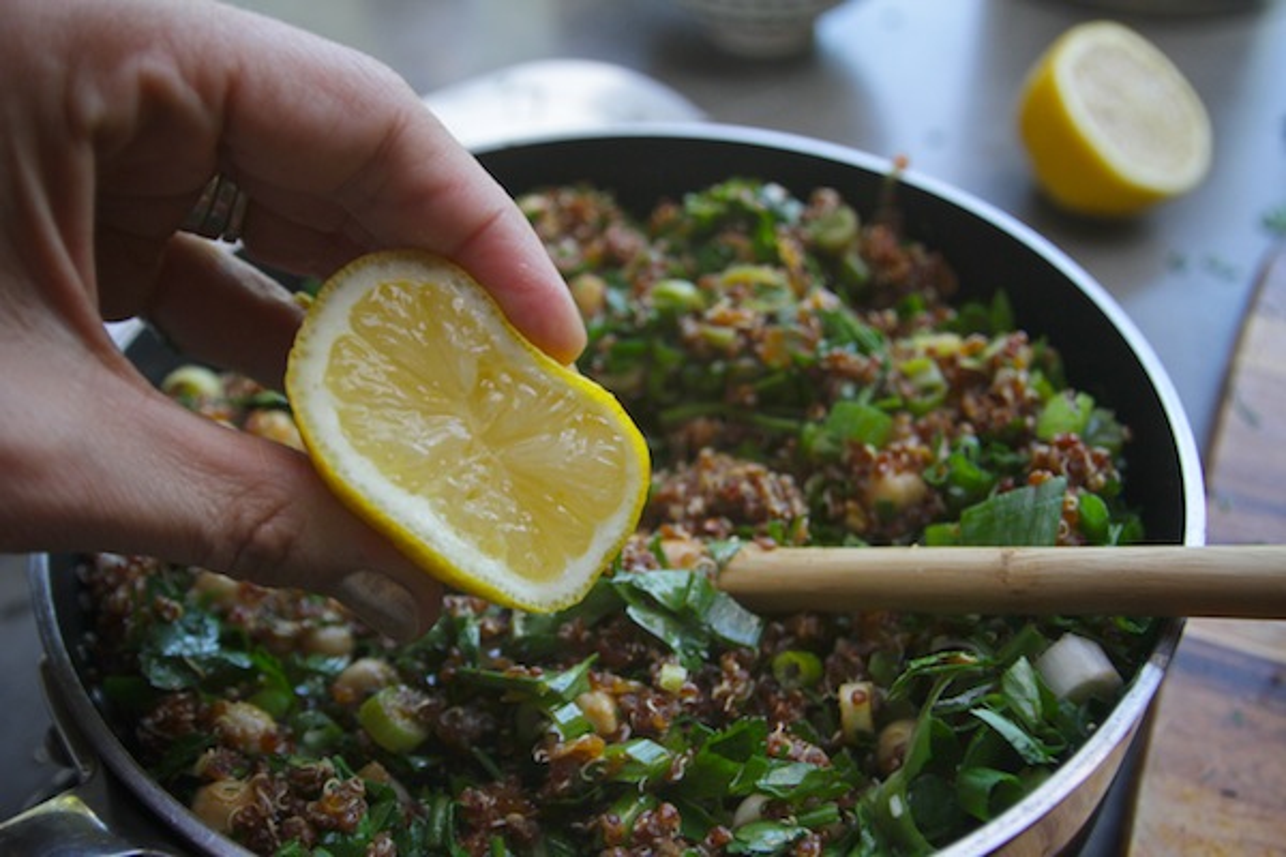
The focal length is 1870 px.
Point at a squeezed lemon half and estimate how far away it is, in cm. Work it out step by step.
Position in the image: (464, 431)
Endpoints: (318, 298), (605, 564)
Size in the image = √((605 - 318)² + (564 - 298)²) = 391 px
Physical size ≈ 6.2 cm
Distance from the camera = focal length · physical size / size in the image = 1870 · 6.2 / 391 = 29.7 cm
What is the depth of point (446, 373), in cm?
30.0
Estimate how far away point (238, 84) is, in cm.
28.6
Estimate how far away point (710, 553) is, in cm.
33.2
